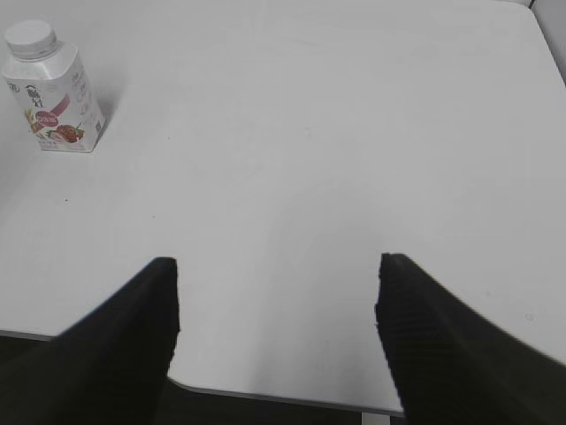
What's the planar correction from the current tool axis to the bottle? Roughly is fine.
0.20 meters to the left and 0.01 meters up, then it's aligned.
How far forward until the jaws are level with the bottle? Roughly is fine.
0.30 meters forward.
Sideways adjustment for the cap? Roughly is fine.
0.20 meters to the left to line up with the cap.
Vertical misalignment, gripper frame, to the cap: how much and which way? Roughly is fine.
Nudge it 0.04 meters up.
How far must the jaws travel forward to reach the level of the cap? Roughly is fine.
0.30 meters or so.
